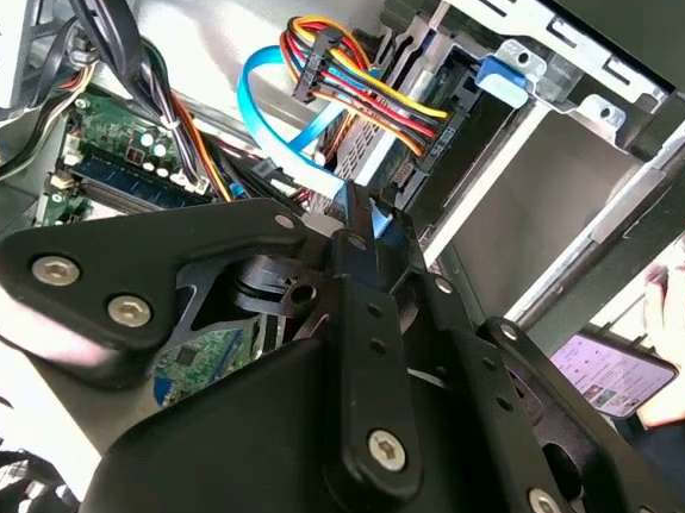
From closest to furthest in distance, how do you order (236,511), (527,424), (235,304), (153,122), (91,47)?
1. (236,511)
2. (527,424)
3. (235,304)
4. (91,47)
5. (153,122)

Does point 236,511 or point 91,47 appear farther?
point 91,47

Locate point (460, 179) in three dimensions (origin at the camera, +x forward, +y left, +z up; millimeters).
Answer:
(176, -44, 29)

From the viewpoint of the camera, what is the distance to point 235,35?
28.3cm

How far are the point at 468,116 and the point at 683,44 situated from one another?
0.200ft

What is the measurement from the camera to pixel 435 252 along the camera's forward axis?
0.624 feet

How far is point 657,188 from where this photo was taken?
0.16 meters

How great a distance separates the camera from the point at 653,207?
16.0cm

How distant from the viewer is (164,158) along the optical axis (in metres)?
0.30

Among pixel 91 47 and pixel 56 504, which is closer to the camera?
pixel 91 47

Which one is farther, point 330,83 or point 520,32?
point 330,83

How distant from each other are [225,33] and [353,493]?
287 mm

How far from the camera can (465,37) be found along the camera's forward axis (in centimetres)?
15.5

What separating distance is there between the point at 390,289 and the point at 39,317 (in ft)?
0.28

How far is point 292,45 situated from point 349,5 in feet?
0.47

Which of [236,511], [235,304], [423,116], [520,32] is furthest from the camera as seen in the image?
[423,116]

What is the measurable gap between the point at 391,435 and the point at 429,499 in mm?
12

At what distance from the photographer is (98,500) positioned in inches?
2.01

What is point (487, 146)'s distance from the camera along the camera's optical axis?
169 millimetres

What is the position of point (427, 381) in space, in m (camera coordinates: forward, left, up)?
(0.094, -0.017, -0.025)

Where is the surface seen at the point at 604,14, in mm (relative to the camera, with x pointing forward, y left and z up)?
(128, -72, 66)

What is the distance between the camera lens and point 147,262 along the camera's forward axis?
0.08 m

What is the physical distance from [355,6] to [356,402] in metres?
0.27
